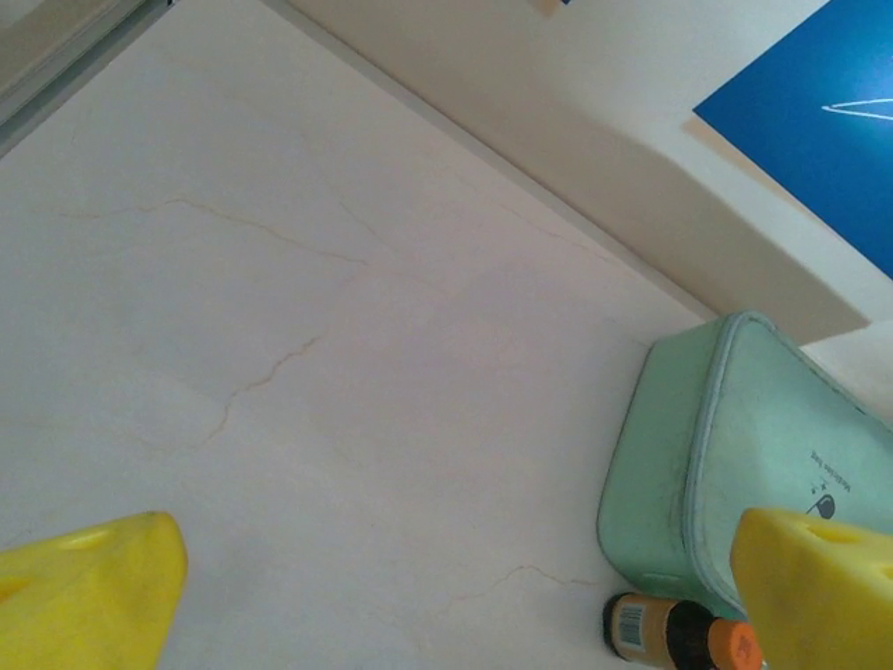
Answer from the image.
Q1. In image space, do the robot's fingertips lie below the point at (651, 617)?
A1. no

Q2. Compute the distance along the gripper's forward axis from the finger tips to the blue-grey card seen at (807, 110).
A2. 35 cm

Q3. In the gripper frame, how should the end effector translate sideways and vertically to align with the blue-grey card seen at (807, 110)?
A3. right 25 cm; up 5 cm

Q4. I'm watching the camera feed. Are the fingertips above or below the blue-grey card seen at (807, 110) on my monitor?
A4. below

